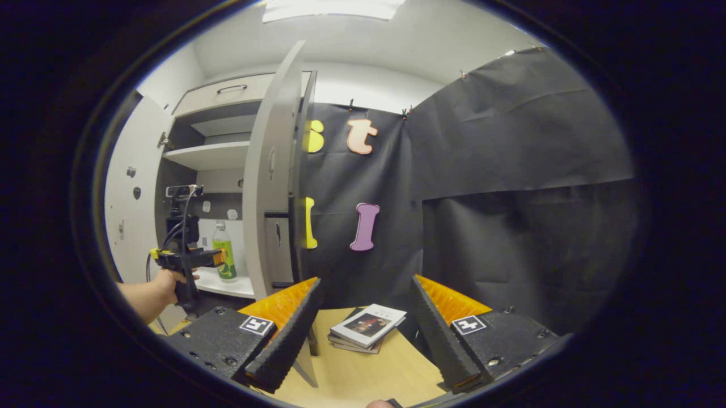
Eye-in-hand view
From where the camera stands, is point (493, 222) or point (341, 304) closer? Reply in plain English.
Point (493, 222) is closer to the camera.
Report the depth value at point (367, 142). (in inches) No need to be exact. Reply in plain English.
The depth is 41 inches.
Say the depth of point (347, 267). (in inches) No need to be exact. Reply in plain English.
Close to 39 inches.
